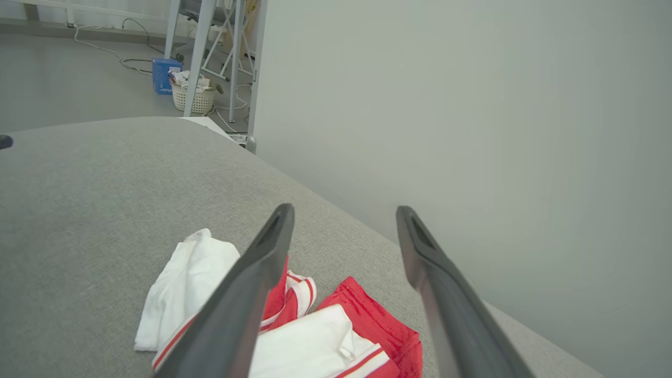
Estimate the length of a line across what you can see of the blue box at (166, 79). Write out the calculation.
True size ≈ 20.7 cm
Edge pixels: (166, 59), (166, 94)
Apparent size = 94 − 59 = 35 px
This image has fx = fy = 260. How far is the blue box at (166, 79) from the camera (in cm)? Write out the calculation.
Depth = focal length × true size / apparent size = 260 × 20.7 / 35 = 153.8 cm
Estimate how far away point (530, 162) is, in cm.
43.6
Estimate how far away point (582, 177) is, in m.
0.40
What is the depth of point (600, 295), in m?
0.43
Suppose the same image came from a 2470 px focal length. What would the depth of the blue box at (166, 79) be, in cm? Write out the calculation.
Depth = focal length × true size / apparent size = 2470 × 20.7 / 35 = 1460.8 cm
